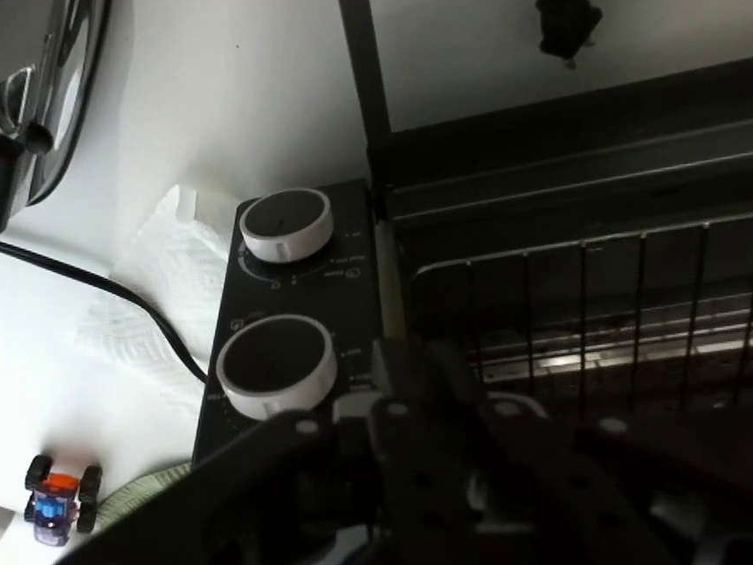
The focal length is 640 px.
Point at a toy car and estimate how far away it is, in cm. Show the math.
Position in the image: (63, 500)
Edges: (54, 546), (64, 474)
Size in the image = sqrt((64 - 54)^2 + (546 - 474)^2) = 73 px
True size: about 5.5 cm
Depth = focal length * true size / size in the image = 640 * 5.5 / 73 = 48.2 cm
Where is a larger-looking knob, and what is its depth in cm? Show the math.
Position in the image: (276, 362)
Edges: (218, 378), (335, 353)
Size in the image = sqrt((335 - 218)^2 + (378 - 353)^2) = 120 px
True size: about 4.2 cm
Depth = focal length * true size / size in the image = 640 * 4.2 / 120 = 22.4 cm
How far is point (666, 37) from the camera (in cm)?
29.6
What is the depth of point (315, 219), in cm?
28.1
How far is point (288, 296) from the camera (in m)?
0.276
